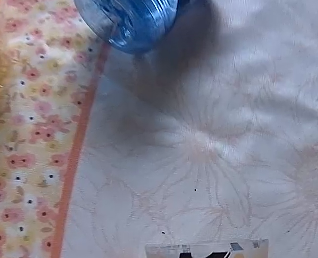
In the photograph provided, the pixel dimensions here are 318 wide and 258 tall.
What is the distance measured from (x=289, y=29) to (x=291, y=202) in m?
0.126

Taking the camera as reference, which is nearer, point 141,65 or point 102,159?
point 102,159

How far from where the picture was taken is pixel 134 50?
219mm

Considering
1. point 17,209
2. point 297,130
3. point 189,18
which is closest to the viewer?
point 17,209

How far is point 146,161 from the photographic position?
0.675ft

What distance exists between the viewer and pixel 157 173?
8.01 inches

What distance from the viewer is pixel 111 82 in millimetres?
223

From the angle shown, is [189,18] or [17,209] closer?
[17,209]

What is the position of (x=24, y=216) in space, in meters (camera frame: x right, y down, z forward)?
(-0.078, 0.047, 0.193)

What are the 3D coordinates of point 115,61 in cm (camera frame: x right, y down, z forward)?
(-2.9, -4.4, 22.9)

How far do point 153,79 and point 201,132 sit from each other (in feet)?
0.148

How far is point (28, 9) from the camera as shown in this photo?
243 millimetres

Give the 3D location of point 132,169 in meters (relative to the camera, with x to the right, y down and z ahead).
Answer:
(-0.015, 0.023, 0.204)

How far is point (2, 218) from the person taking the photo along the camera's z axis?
19.2cm

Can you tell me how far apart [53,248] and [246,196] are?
0.372 ft

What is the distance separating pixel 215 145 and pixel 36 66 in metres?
0.126

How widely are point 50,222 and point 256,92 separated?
14.7 cm

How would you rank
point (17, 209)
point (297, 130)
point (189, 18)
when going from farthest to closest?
point (189, 18) → point (297, 130) → point (17, 209)

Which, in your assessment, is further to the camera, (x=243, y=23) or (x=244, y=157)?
(x=243, y=23)

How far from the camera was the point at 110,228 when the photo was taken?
0.630ft

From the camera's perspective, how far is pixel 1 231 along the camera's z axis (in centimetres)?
19.0

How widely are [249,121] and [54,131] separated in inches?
4.61

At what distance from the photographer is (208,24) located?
240mm
